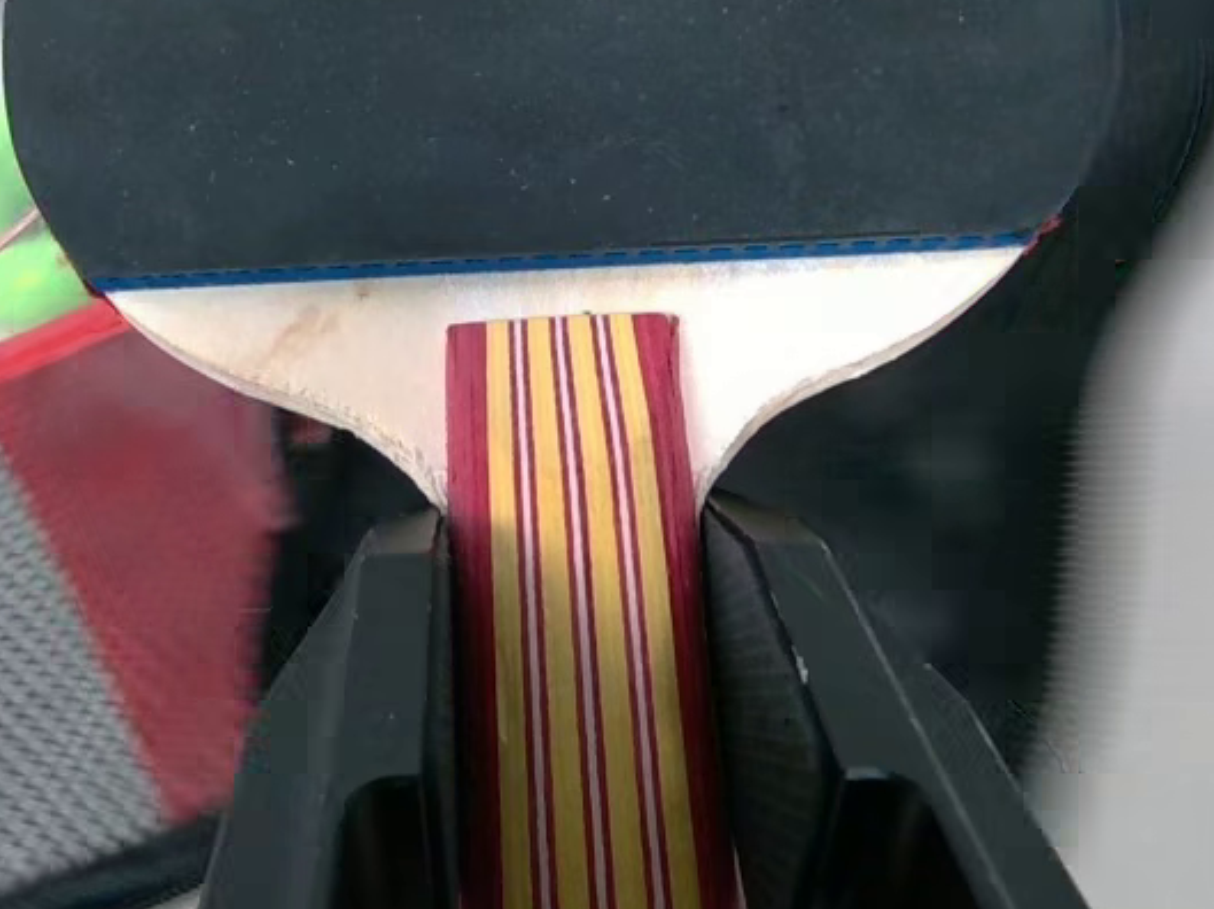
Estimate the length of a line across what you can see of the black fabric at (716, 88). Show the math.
Actual size ≈ 12.9 cm
Endpoints: (8, 88), (1111, 88)
Size in the image = 1111 − 8 = 1103 px
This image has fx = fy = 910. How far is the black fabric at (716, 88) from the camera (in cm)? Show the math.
Depth = focal length × actual size ÷ size in the image = 910 × 12.9 ÷ 1103 = 10.6 cm
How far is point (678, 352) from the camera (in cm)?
9.6
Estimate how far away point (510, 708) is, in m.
0.078
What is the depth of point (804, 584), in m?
0.070
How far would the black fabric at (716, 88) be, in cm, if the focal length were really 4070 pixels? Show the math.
Depth = focal length × actual size ÷ size in the image = 4070 × 12.9 ÷ 1103 = 47.6 cm
